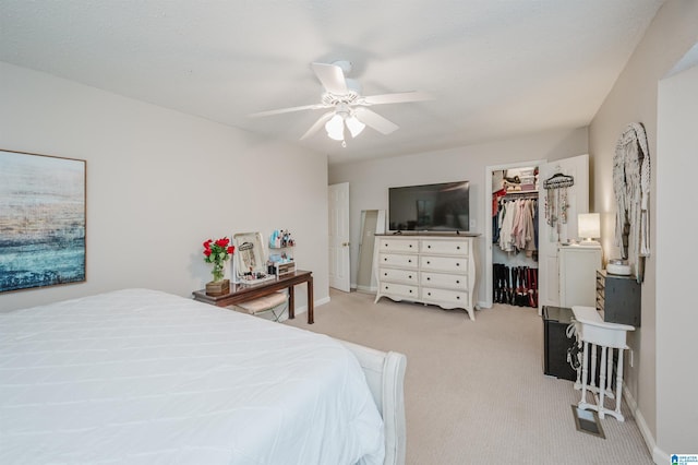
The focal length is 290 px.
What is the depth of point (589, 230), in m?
2.748
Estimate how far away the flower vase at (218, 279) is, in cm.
279.5
